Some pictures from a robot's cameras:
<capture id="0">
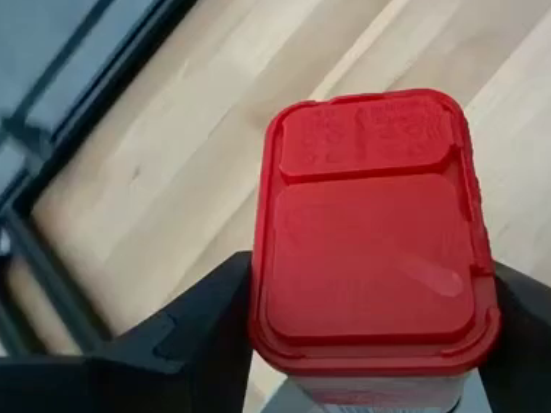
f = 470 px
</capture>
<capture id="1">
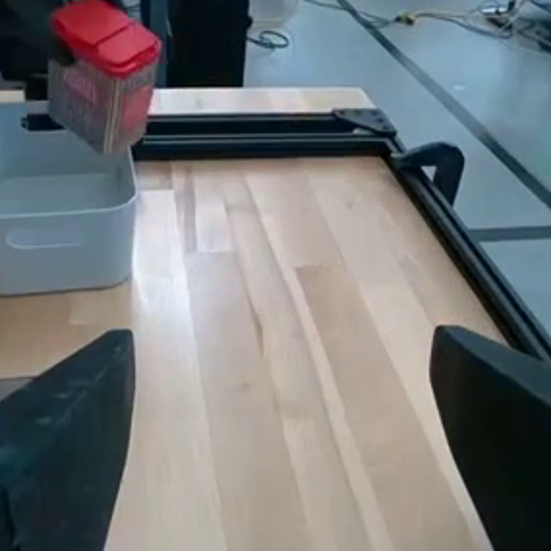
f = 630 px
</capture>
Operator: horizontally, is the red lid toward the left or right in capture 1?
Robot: left
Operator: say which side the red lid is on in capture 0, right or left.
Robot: right
